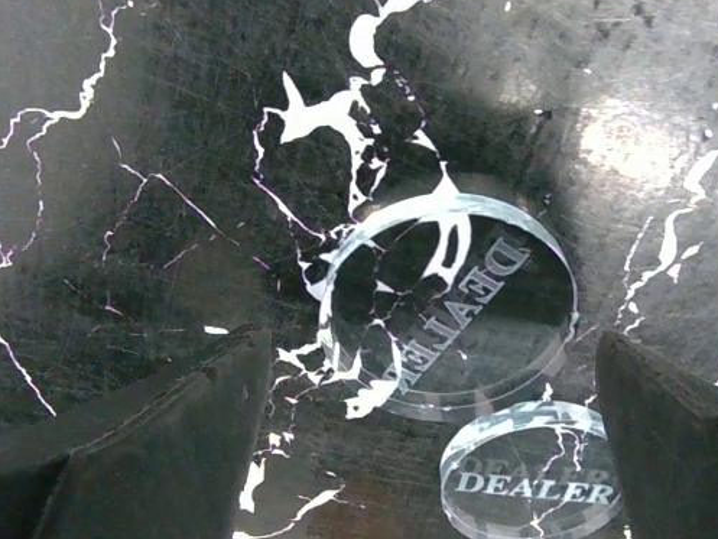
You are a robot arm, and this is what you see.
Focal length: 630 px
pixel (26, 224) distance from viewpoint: 152 millimetres
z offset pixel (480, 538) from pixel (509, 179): 61 millimetres
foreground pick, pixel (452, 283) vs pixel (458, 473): Pixel (452, 283)
